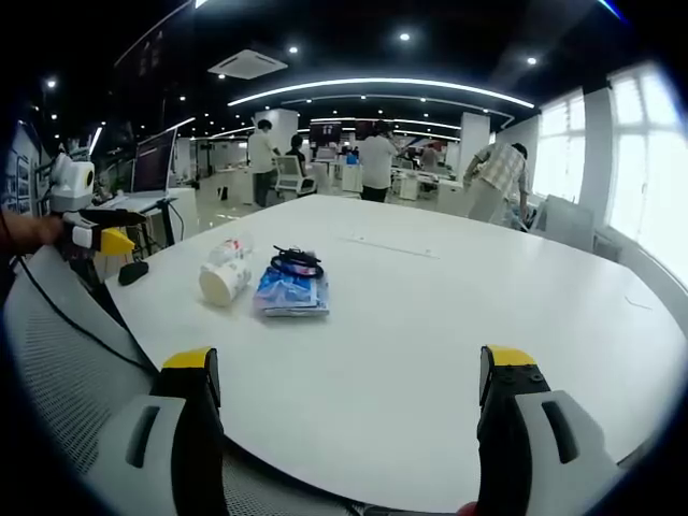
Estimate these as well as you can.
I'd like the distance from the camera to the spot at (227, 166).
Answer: 16.2 feet
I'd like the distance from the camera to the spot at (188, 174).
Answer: 15.1 feet
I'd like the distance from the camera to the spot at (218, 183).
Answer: 15.2 feet
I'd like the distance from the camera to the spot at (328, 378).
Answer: 0.8 feet
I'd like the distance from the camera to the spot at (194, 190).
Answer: 5.6 feet
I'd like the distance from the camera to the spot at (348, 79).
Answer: 11.5 feet
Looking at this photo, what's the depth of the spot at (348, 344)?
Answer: 1.0 feet
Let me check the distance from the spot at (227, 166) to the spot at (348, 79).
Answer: 11.8 feet
